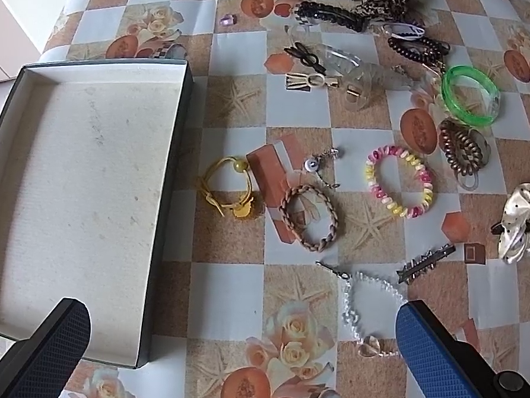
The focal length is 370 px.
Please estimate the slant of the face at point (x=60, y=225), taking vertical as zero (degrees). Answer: 87
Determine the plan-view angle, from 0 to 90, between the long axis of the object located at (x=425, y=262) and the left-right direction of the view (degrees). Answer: 24
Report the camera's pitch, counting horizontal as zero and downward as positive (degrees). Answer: 71
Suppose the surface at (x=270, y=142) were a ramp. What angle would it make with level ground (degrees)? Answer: 0
